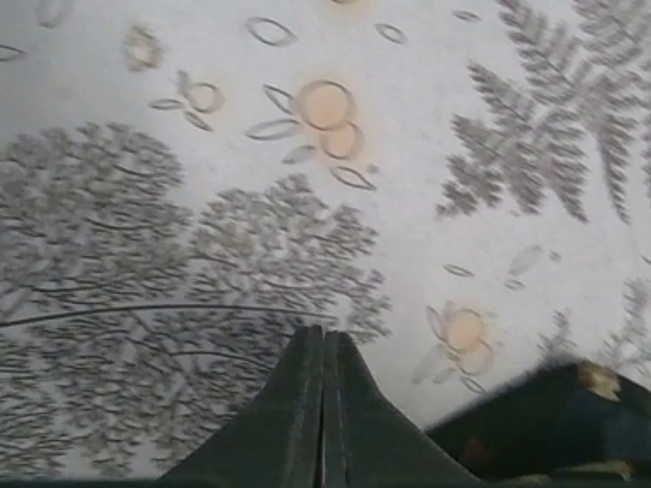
lens-to-surface at 559,423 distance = 16.6 cm
depth reading for the surface at 352,98 = 14.9 cm
camera range to the surface at 624,179 = 17.8 cm
viewer distance to the surface at 47,217 = 13.1 cm
point-to-point distance the surface at 243,45–the surface at 419,335 = 7.2 cm
the surface at 419,335 distance to camera = 16.2 cm
camera range to the surface at 91,370 = 13.7 cm
real distance the surface at 559,423 to the surface at 624,179 = 6.1 cm
